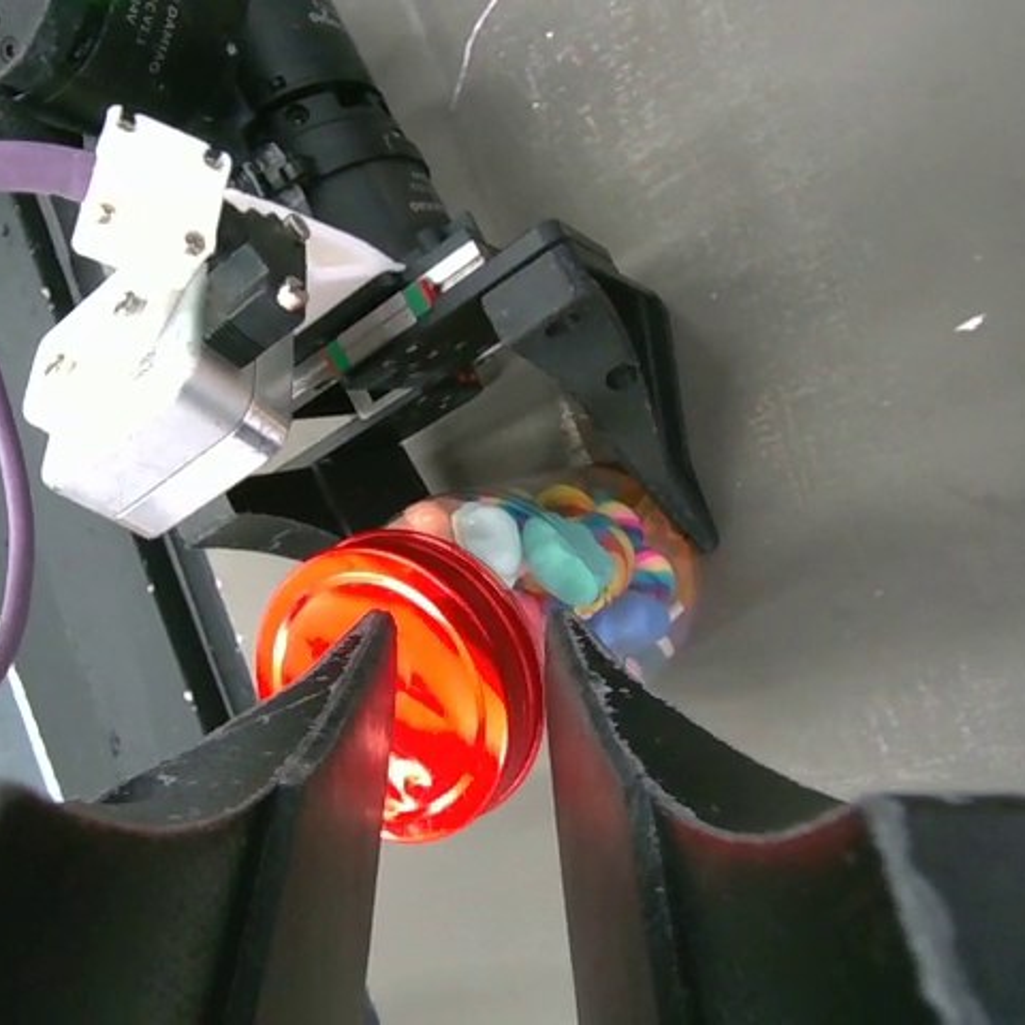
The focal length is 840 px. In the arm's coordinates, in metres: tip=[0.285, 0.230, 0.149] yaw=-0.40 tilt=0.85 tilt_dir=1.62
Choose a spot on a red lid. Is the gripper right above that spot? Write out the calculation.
Red lid: pixel (470, 682)
Where the gripper would land: (488, 624)
Offset right in the picture ≈ -0.002 m
Offset up in the picture ≈ -0.011 m
Picture right, in the arm's axes = (cos(yaw), sin(yaw)) = (cos(-0.40), sin(-0.40)) = (0.921, -0.389)
Picture up, in the arm's axes = (-sin(yaw), cos(yaw)) = (0.389, 0.921)
Move = offset right × picture right + offset up × picture up = -0.002 × (0.921, -0.389) + (-0.011) × (0.389, 0.921) = (-0.006, -0.009) m
Goal = tip + move = (0.285, 0.230) + (-0.006, -0.009) = (0.279, 0.221) m
Distance to move = √((-0.006)² + (-0.009)²) = 0.011 m
Lined up (within 0.02 m)? 0.011 < 0.02, so yes
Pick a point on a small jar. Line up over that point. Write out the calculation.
Small jar: pixel (470, 575)
Where the gripper would land: (488, 624)
Offset right in the picture ≈ -0.007 m
Offset up in the picture ≈ 0.008 m
Picture right, in the arm's axes = (cos(yaw), sin(yaw)) = (cos(-0.40), sin(-0.40)) = (0.921, -0.389)
Picture up, in the arm's axes = (-sin(yaw), cos(yaw)) = (0.389, 0.921)
Move = offset right × picture right + offset up × picture up = -0.007 × (0.921, -0.389) + 0.008 × (0.389, 0.921) = (-0.003, 0.010) m
Goal = tip + move = (0.285, 0.230) + (-0.003, 0.010) = (0.282, 0.240) m
Distance to move = √((-0.003)² + 0.010²) = 0.010 m
Lined up to begin with (within 0.02 m)? 0.010 < 0.02, so yes
